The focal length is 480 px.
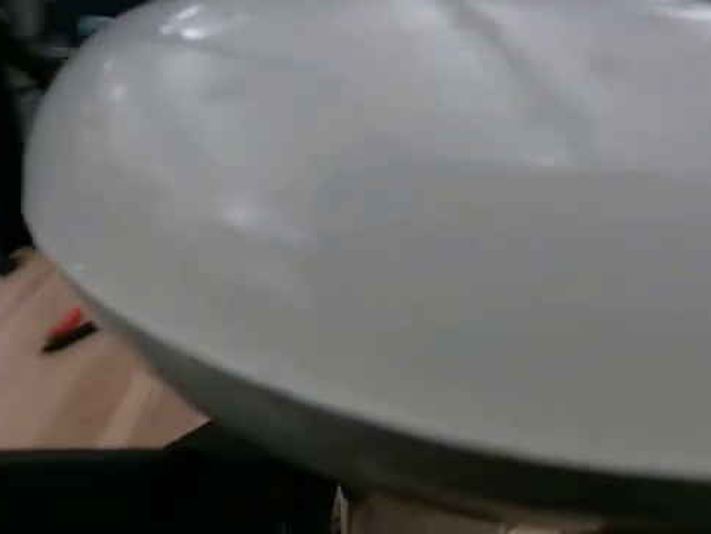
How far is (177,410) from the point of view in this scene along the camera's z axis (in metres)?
0.40

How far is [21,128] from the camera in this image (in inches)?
19.63

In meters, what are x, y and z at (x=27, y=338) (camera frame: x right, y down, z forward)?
(-0.292, 0.064, 0.447)

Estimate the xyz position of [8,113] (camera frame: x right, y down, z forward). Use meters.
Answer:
(-0.334, -0.148, 0.484)

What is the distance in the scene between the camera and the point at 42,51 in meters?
0.47

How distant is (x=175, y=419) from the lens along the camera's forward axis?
0.39 meters

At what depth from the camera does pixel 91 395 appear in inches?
15.89

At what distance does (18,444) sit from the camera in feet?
1.19

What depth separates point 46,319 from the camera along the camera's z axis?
0.47m

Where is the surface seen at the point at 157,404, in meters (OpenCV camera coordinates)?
(-0.161, 0.112, 0.403)

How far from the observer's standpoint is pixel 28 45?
460mm

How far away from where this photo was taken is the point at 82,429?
377 millimetres

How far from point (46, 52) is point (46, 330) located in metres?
0.26
